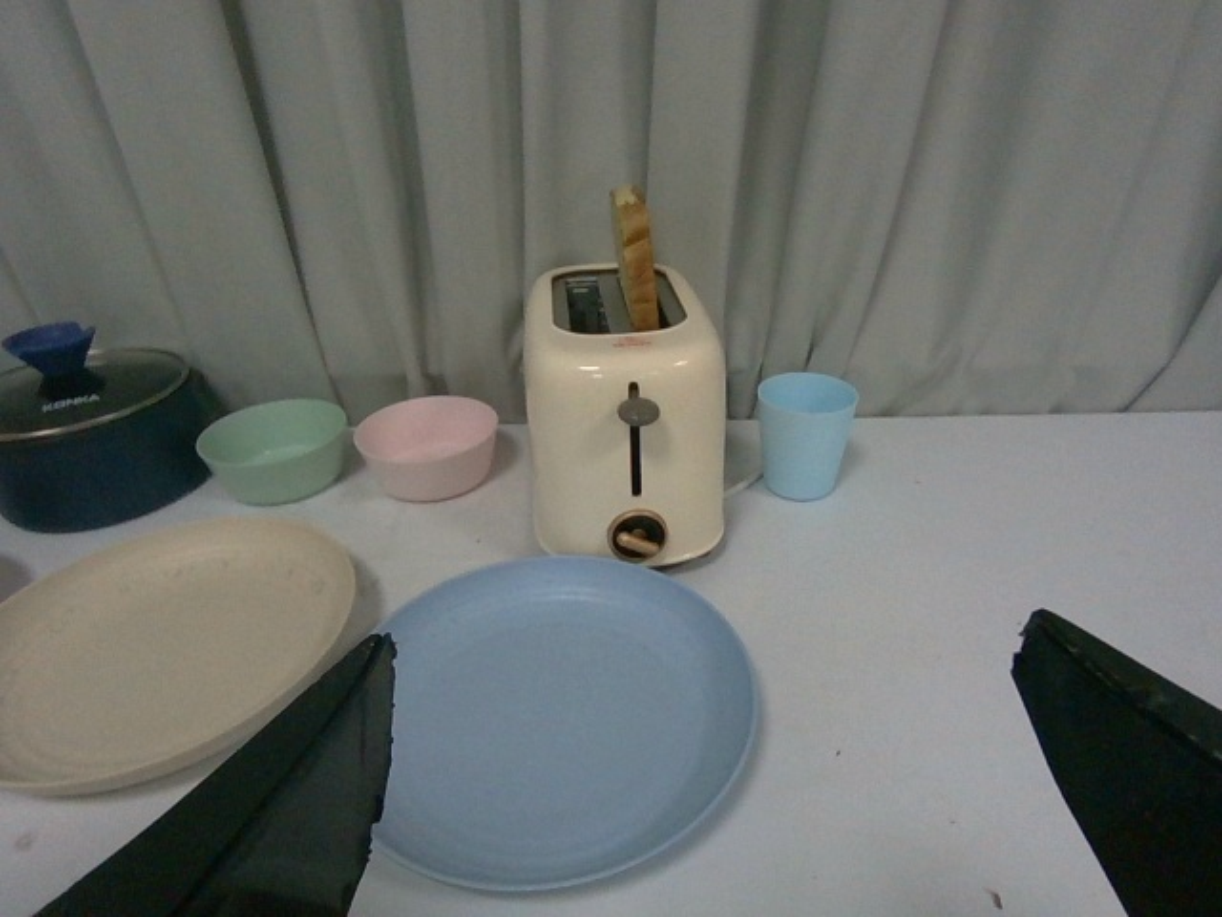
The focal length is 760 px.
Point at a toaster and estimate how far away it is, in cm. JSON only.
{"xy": [625, 405], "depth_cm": 45.1}
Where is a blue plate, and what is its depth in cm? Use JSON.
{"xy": [579, 711], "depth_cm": 42.0}
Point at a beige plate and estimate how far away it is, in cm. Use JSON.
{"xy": [163, 648], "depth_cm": 47.2}
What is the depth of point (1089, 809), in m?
0.085
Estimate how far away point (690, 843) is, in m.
0.355
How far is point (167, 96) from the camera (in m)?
0.552
